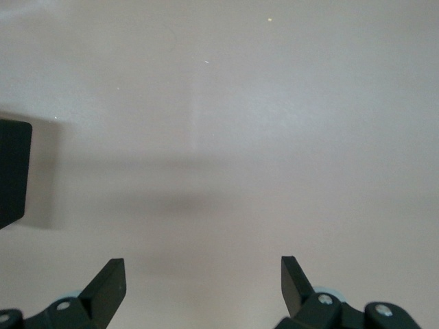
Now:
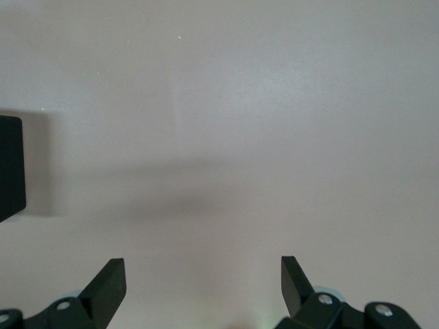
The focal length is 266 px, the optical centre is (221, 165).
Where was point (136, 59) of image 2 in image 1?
[158, 78]
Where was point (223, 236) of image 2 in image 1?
[227, 270]
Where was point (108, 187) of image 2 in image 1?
[112, 205]
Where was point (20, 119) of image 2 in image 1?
[30, 125]
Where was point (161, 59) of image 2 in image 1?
[185, 81]
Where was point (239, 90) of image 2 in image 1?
[262, 122]
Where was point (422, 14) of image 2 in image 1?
out of view
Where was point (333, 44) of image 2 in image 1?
[363, 87]
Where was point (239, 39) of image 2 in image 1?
[267, 70]
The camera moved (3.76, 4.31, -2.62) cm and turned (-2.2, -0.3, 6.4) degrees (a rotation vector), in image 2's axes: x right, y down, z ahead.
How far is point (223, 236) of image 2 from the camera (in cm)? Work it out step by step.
In image 1: (227, 270)
Lens distortion: small
Corrected for the turn = (227, 270) rotated by (2.2, 0.3, -6.4) degrees = (239, 257)
Disparity in y = 257 − 236 = 21 px
Pixels from centre = 257 − 165 = 92 px
Depth = (focal length × move down − pixels from centre × move ahead) / disparity = (266 × 4.31 − 92 × (-2.62)) / 21 = (1146.46 − (-241.04)) / 21 = 1387.5 / 21 = 66.1 cm
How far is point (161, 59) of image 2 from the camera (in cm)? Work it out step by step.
In image 1: (185, 81)
Lens distortion: small
Corrected for the turn = (185, 81) rotated by (2.2, 0.3, -6.4) degrees = (176, 74)
Disparity in x = 176 − 161 = 15 px
Pixels from centre = 176 − 221 = -45 px
Depth = (focal length × move right − pixels from centre × move ahead) / disparity = (266 × 3.76 − (-45) × (-2.62)) / 15 = (1000.16 − 117.9) / 15 = 882.26 / 15 = 58.8 cm
